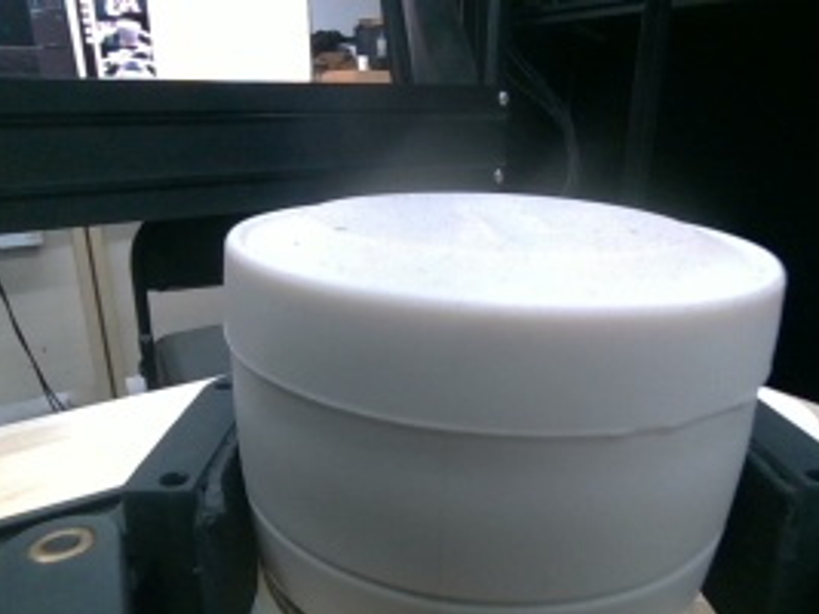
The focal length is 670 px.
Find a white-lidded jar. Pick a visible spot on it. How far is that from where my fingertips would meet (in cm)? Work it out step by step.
Where the fingertips would meet: pixel (458, 414), depth ≈ 11.4 cm
White-lidded jar: pixel (504, 345), depth ≈ 5.4 cm
Ahead = object depth − fingertip depth = 5.4 − 11.4 = -6.0 cm
Right of the fingertips ≈ -0.1 cm
Down from the fingertips ≈ -0.9 cm
Distance = √(ahead² + right² + down²) = √((-6.0)² + (-0.1)² + (-0.9)²) = 6.1 cm
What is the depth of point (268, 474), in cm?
7.0
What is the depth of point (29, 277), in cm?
139.8
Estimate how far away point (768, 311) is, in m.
0.063
